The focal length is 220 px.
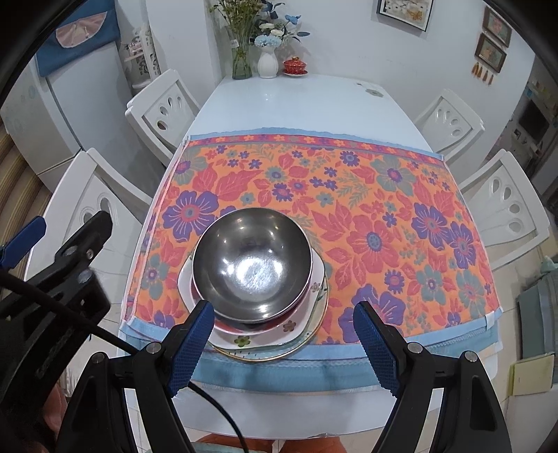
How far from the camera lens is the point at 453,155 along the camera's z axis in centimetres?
60.2

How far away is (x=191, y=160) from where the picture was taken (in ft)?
1.459

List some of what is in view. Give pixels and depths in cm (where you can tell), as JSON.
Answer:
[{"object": "steel bowl", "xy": [251, 257], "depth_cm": 23.2}, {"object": "white flowered plate", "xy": [244, 339]}, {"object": "worktop", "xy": [296, 101], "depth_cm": 60.7}, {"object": "flowered cloth", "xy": [383, 208], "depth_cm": 38.9}, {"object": "red-rimmed bowl", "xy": [223, 325], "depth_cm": 19.6}, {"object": "gold-rimmed plate", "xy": [306, 339], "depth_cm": 25.4}]

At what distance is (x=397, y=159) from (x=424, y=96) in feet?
2.737

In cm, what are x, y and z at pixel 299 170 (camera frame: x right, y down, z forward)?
(3.8, -16.3, 43.0)

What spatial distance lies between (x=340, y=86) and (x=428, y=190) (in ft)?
2.114

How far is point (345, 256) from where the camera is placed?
34.1 cm

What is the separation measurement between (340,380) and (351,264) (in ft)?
0.599

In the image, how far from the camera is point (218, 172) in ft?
1.394

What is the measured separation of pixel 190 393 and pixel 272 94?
86.9 centimetres

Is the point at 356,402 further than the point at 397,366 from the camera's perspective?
Yes

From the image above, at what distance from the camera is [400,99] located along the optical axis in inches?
32.66

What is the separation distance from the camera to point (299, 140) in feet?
1.582

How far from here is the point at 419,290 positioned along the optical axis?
312 millimetres

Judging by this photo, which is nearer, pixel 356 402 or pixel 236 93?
pixel 356 402

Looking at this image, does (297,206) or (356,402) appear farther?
(297,206)

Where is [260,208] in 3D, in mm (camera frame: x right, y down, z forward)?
(-22, -42, 225)

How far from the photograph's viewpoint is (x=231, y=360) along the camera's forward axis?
266 millimetres
